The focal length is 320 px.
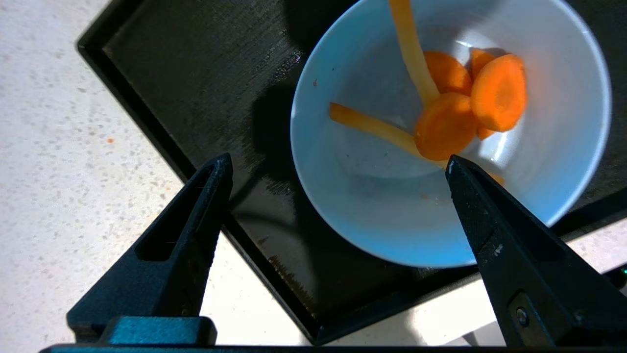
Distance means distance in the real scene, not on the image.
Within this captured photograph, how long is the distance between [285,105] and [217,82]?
0.039 meters

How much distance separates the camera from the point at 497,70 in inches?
5.21

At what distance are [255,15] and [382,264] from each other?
0.507 feet

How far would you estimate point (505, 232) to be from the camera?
0.083 metres

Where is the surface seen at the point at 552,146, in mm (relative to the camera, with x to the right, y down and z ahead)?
(99, -14, 130)

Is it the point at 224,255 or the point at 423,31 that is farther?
the point at 224,255

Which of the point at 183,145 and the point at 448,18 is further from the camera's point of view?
the point at 183,145

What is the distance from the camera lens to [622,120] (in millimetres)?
147

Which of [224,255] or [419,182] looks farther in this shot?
[224,255]

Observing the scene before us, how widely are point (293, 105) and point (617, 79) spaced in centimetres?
14.7

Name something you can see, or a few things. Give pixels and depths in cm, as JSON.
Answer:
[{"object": "scraps", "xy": [450, 108], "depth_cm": 13.6}, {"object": "small pale blue ceramic bowl", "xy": [392, 215], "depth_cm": 17.1}, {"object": "black tray", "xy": [185, 83], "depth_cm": 17.6}]

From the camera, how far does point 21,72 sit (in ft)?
0.637

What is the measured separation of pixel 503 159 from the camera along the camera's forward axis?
0.517ft

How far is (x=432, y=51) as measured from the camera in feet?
0.488

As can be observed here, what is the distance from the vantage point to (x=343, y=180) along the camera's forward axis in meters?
0.172

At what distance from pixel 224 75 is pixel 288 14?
46 mm

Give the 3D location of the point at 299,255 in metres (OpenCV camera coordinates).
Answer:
(-0.008, 0.048, 0.203)

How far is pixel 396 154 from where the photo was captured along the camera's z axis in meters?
0.170
